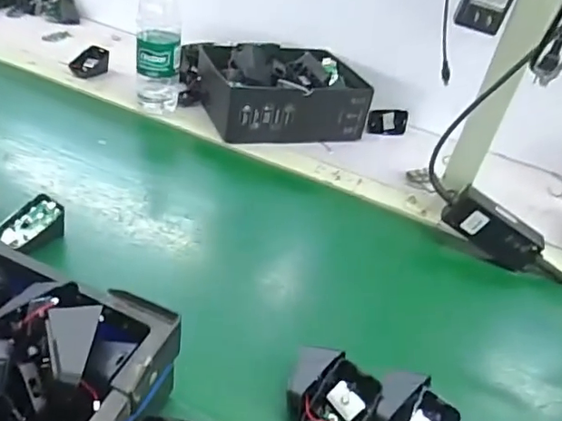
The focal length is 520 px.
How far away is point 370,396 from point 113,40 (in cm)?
90.6

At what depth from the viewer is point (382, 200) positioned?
736 millimetres

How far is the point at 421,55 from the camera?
40.20 inches

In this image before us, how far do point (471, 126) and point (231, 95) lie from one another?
0.328 m

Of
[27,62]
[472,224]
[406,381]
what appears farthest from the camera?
[27,62]

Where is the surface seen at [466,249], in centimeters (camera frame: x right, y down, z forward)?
(23.8, 5.1, 68.9)

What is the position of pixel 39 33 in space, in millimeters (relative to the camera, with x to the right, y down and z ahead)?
(-490, -360, 1035)

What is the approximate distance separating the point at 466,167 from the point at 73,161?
20.54 inches

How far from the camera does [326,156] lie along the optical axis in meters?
0.814

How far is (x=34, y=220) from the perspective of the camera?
554 millimetres

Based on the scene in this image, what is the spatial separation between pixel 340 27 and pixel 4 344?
0.944 m

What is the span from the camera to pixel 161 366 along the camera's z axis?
1.241ft

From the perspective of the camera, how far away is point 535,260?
0.665 m

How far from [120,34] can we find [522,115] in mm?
807

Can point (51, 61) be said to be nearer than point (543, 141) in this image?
No

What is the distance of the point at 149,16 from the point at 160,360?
1.892 ft

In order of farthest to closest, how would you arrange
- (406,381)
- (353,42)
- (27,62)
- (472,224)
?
(353,42) > (27,62) > (472,224) > (406,381)

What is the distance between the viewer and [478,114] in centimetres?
63.4

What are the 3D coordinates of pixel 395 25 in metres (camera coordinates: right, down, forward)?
(0.224, -0.363, 1.041)

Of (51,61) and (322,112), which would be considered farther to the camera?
(51,61)

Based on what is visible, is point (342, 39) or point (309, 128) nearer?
point (309, 128)

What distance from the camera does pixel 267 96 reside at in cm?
77.0

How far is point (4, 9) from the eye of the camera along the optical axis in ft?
3.622
